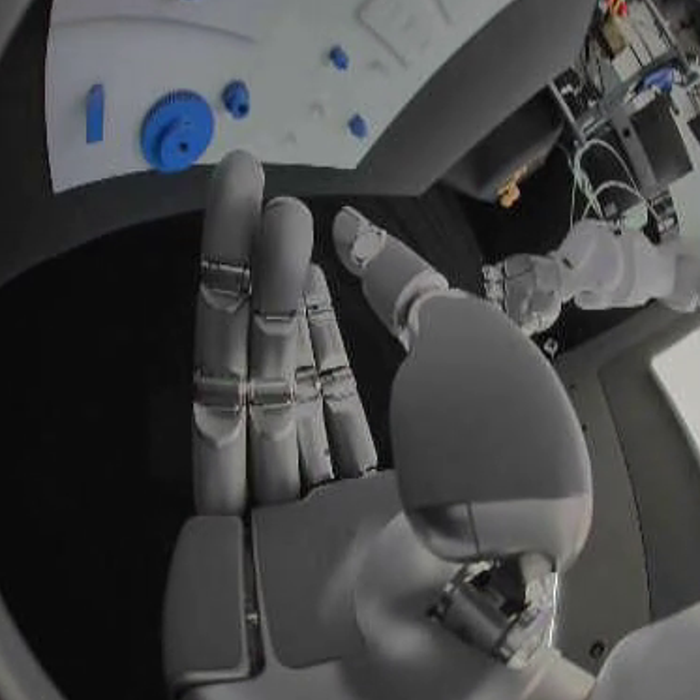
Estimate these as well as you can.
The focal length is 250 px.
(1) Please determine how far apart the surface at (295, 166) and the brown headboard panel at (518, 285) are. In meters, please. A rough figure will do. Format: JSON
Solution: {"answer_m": null}
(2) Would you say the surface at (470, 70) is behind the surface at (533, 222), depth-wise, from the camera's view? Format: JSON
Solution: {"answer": false}
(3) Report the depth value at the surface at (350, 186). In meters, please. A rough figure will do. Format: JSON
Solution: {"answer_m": 0.43}
